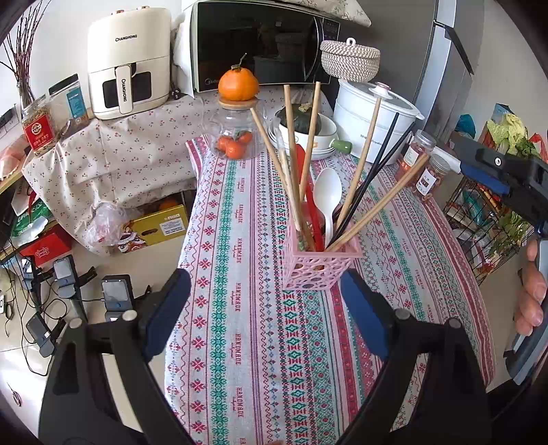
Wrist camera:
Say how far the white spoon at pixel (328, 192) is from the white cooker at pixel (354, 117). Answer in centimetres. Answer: About 31.5 cm.
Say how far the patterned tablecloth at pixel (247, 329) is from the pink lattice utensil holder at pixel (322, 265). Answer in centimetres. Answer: About 12.0 cm.
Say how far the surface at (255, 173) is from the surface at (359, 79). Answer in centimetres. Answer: About 37.8 cm.
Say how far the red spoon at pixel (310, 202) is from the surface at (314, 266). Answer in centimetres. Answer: About 7.3 cm.
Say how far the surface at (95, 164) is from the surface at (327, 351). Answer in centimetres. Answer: About 61.7 cm.
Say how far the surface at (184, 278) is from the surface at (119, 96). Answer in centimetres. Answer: About 46.0 cm.
